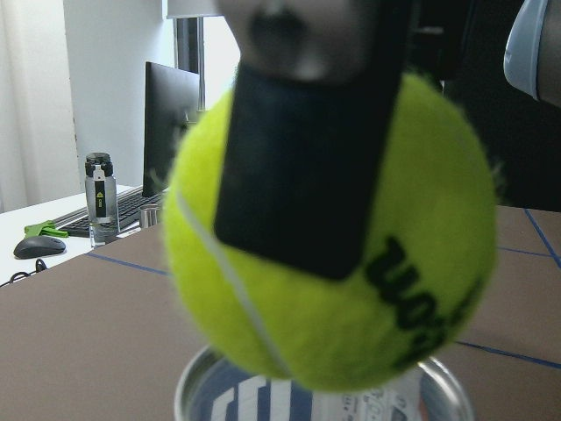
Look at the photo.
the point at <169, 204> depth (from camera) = 83 mm
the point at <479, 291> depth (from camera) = 83 mm
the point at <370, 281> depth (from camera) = 73 mm
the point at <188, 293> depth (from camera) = 85 mm
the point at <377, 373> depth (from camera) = 83 mm
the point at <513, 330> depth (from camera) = 530 mm
